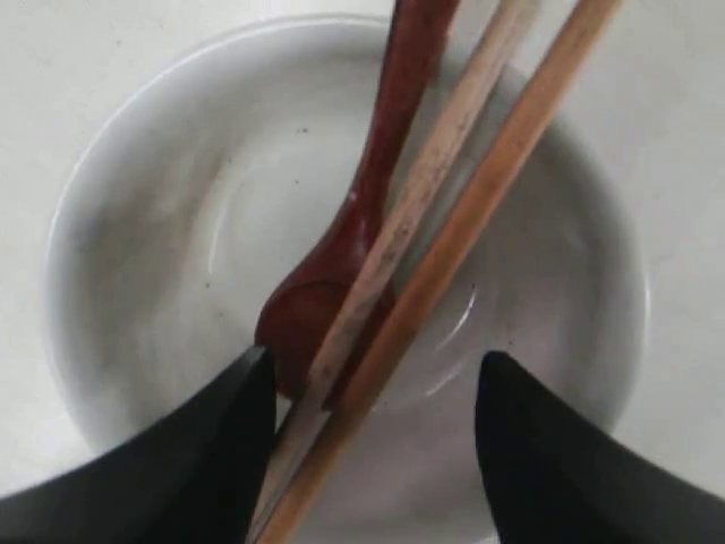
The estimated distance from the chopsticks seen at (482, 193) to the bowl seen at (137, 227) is 8 cm.
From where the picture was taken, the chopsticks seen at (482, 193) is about 10 cm away.
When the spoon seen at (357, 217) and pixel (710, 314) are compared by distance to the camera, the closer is the spoon seen at (357, 217).
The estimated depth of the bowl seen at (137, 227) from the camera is 13 cm.
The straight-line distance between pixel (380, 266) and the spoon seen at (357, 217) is 2 cm.
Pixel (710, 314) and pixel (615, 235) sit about 8 cm from each other.
